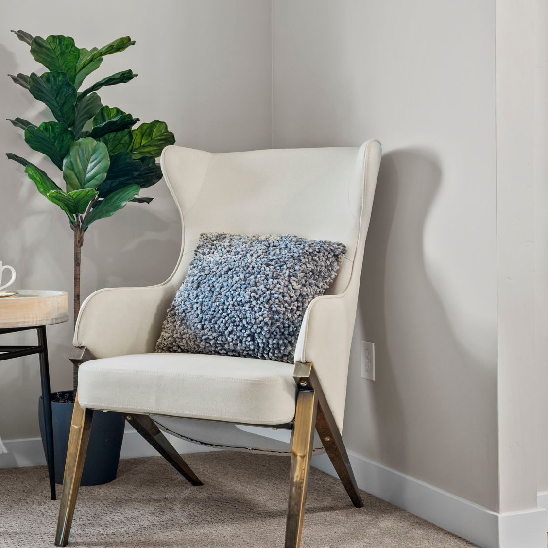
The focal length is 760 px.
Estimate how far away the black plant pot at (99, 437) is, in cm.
230.5
